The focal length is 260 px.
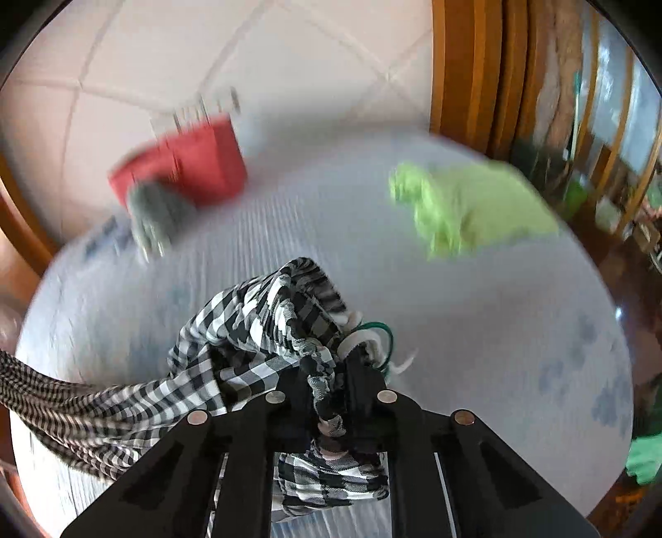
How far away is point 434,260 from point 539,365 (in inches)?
8.00

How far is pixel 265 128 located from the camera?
24.02 inches

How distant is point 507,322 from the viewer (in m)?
0.259

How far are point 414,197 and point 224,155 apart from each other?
32.3 cm

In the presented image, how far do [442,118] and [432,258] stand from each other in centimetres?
58.2

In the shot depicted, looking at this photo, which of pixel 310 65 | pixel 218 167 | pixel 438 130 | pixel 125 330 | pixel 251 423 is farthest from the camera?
pixel 438 130

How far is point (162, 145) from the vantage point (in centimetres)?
38.8

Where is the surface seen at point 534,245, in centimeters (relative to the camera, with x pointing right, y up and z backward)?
(34.6, 5.7, -32.2)

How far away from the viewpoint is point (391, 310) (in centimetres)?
28.6

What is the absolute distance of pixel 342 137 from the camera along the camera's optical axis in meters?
0.578

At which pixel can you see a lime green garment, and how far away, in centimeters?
(468, 207), 33.2 centimeters

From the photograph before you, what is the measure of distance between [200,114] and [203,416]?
2.461ft

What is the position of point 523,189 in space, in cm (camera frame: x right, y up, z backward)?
(39.5, 18.2, -38.3)

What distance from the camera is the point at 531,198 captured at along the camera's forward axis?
37.2 cm

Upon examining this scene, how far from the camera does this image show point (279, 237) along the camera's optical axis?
14.64 inches

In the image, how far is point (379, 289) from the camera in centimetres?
30.4

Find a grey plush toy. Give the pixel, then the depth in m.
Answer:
(153, 215), 0.350 m

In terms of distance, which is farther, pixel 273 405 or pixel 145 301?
pixel 145 301

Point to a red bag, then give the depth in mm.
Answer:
(182,166), 356 mm

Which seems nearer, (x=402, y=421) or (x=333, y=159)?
(x=402, y=421)
